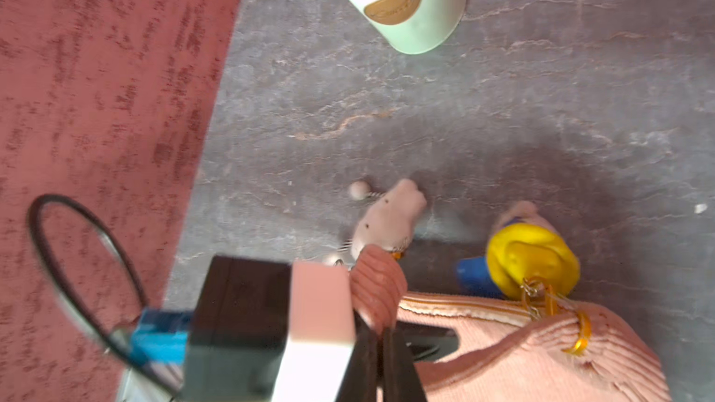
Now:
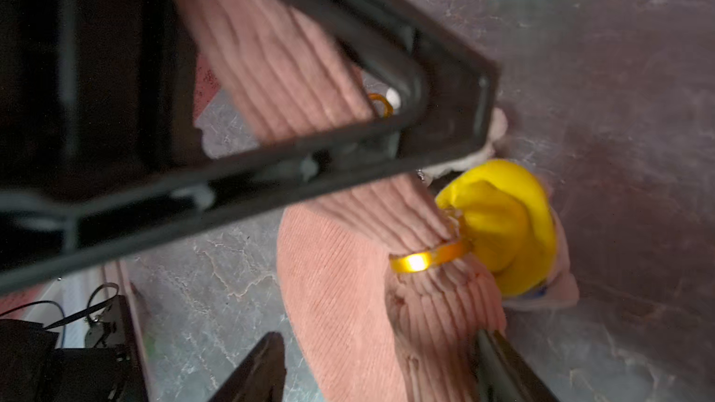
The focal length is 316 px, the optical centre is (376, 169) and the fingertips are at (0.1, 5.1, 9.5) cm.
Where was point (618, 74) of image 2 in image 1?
[506, 111]
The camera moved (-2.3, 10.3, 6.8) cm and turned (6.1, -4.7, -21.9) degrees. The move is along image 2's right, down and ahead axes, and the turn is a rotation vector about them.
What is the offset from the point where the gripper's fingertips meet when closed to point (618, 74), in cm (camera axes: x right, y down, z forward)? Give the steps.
In image 1: (506, 111)
Lens distortion: small
Without the rotation = (506, 111) rotated by (-6.1, 4.7, 21.9) degrees = (543, 202)
Shift in y = 202 - 74 = 128 px
Pixels from centre = 202 - 169 = 33 px
Depth = (focal length * move down - pixels from centre * move ahead) / shift = (316 * 10.3 - 33 * 6.8) / 128 = (3254.8 - 224.4) / 128 = 3030.4 / 128 = 23.7 cm
Right of the camera: about 18.3 cm
Down from the camera: about -6.7 cm
Offset = (right, down, depth) - fingertips = (18.3, -6.7, 23.7) - (0.1, 5.1, 9.5) = (18.2, -11.8, 14.2) cm
If I closed now, would that point be between the fingertips? no
